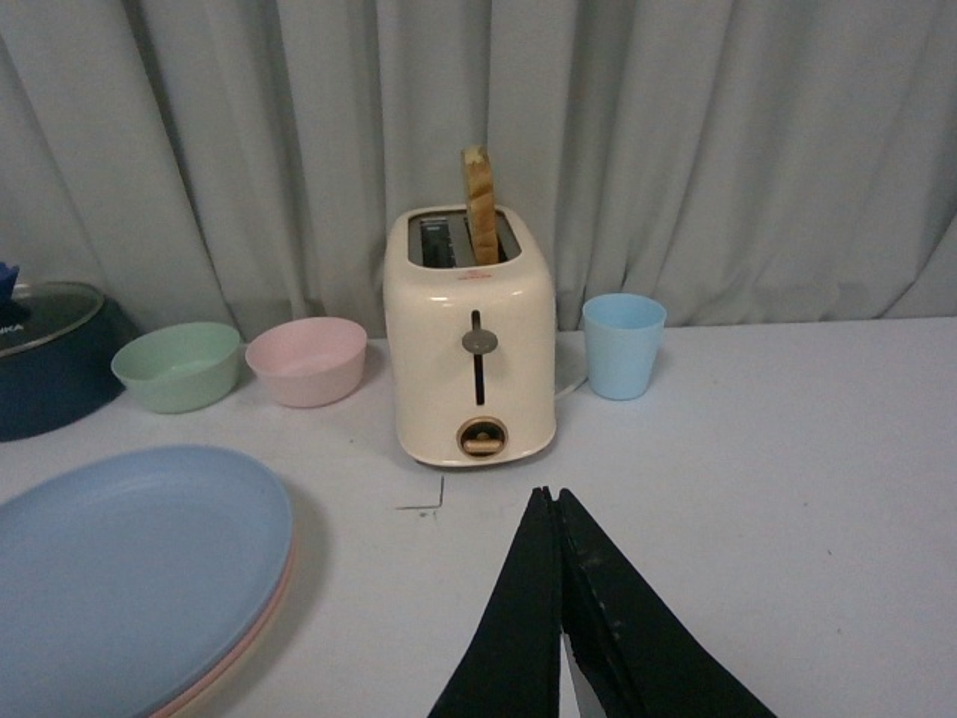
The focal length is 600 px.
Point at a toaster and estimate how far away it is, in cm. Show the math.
Position in the image: (470, 328)
Opposite edges: (387, 341), (554, 328)
Apparent size = √((554 − 387)² + (341 − 328)²) = 168 px
Physical size ≈ 12.3 cm
Distance from the camera = focal length × physical size ÷ apparent size = 600 × 12.3 ÷ 168 = 43.9 cm
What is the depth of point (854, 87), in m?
0.53
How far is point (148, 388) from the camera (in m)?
0.54
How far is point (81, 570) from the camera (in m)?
0.40
